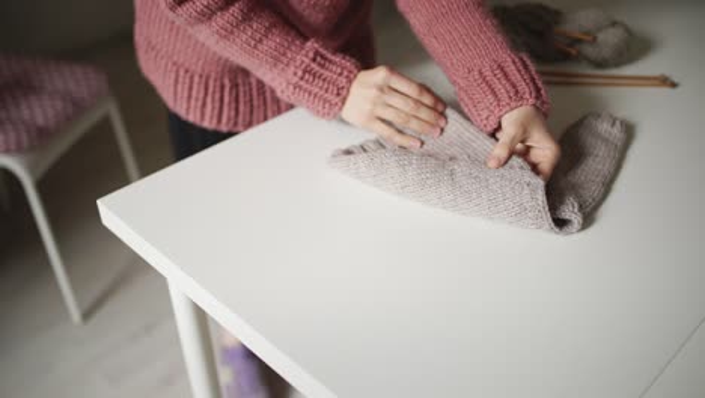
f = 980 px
the ribbed cuff at (500, 91) range from camera: 1.3 meters
the ball of yarn at (604, 36) range from camera: 1.5 meters
the grey knitted baby garment range from camera: 1.2 meters
the chair leg at (51, 249) range from camera: 1.8 meters
the point at (654, 104) range from camera: 1.4 meters
the dark trousers range from camera: 1.5 meters
camera range to the knitting needle at (609, 83): 1.5 meters
range to the point at (639, 171): 1.3 meters
